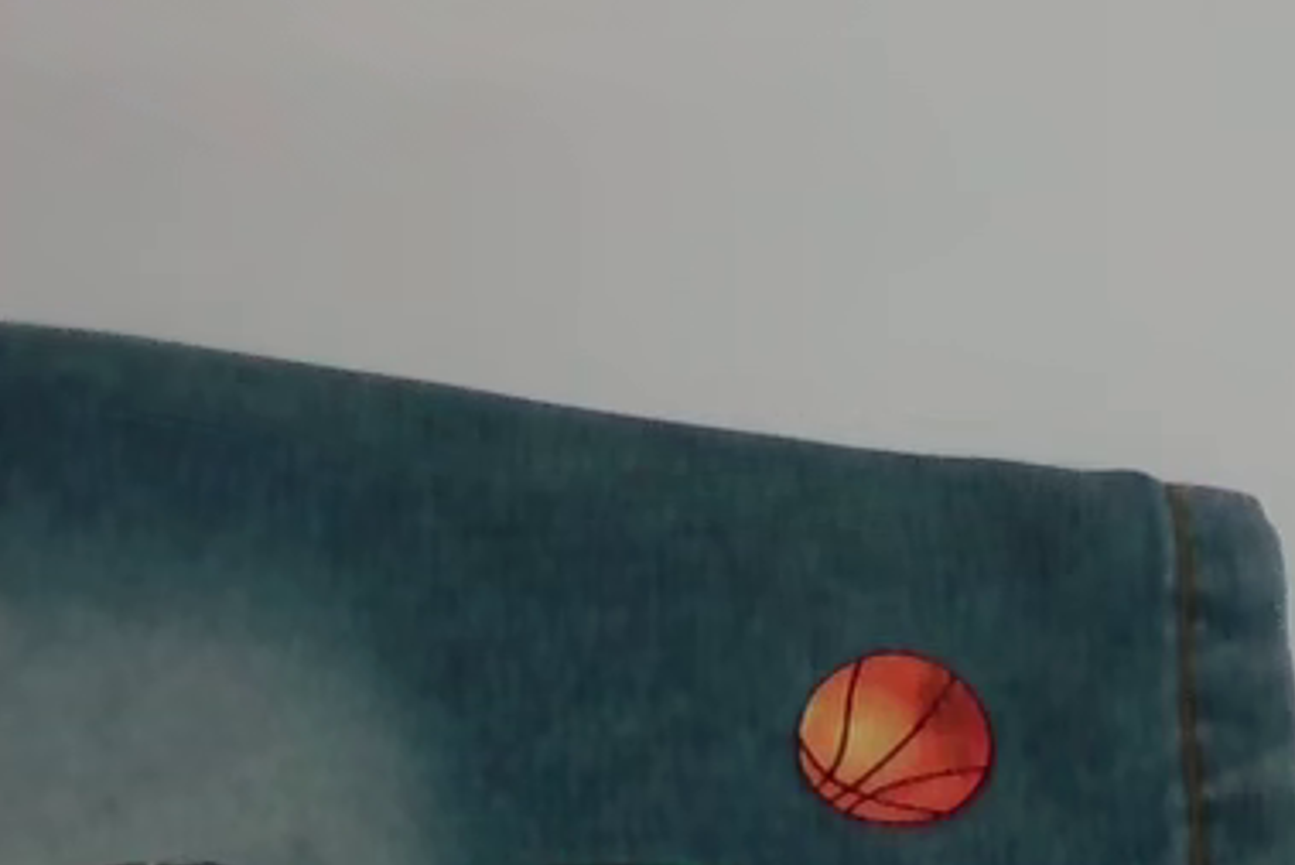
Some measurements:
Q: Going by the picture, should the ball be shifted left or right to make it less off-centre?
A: Left.
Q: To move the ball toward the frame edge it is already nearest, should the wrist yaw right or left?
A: Left.
